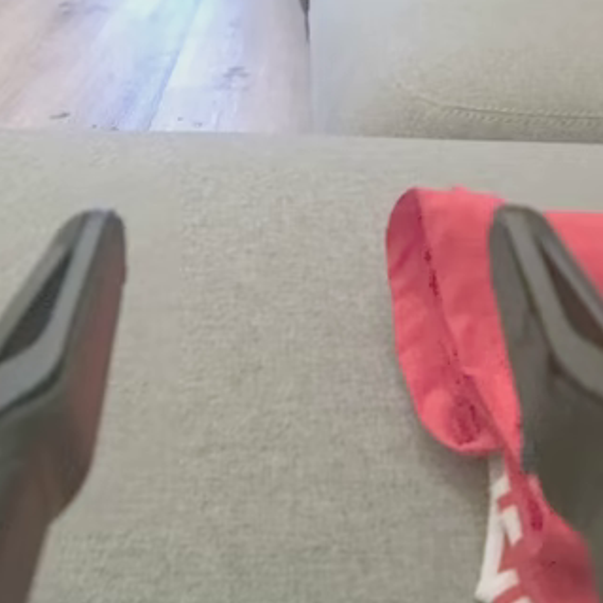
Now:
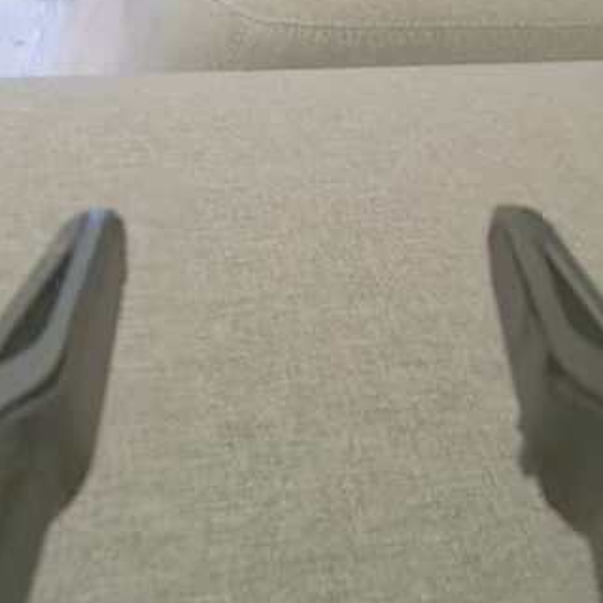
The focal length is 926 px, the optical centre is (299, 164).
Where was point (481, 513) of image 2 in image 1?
out of view
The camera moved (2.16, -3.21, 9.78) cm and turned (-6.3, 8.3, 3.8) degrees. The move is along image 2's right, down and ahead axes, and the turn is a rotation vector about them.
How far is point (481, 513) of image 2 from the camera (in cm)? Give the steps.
Match in image 1: out of view, so can't triangulate
Depth ≈ 18.9 cm
